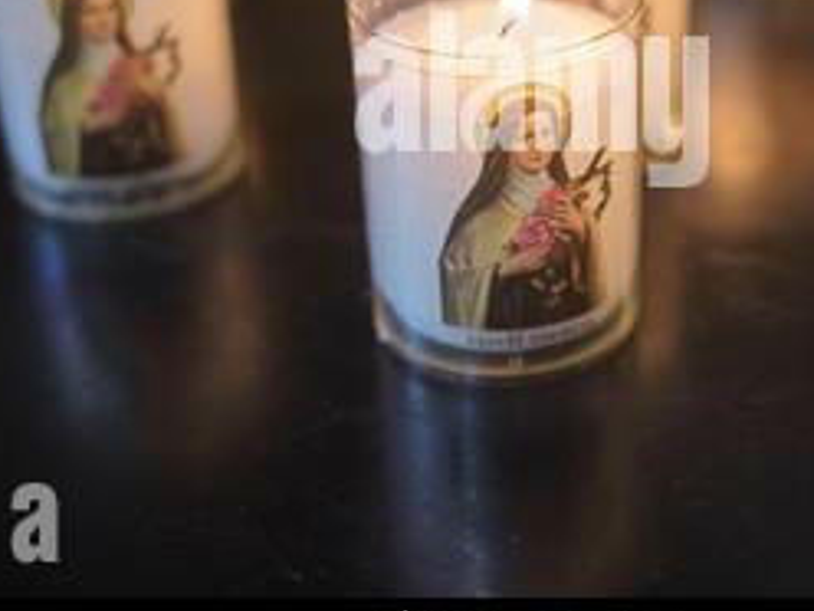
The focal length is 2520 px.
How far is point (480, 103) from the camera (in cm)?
46.3
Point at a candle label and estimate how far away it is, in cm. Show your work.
Pixel: (536, 231)
Edge pixels: (513, 349), (559, 90)
Apparent span = √((559 - 513)² + (349 - 90)²) = 263 px
Actual span ≈ 5.0 cm
Depth = focal length × actual span / apparent span = 2520 × 5.0 / 263 = 47.9 cm
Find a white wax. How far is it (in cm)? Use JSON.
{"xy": [451, 175], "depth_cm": 46.9}
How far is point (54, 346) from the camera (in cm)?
50.6
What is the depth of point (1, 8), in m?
0.530
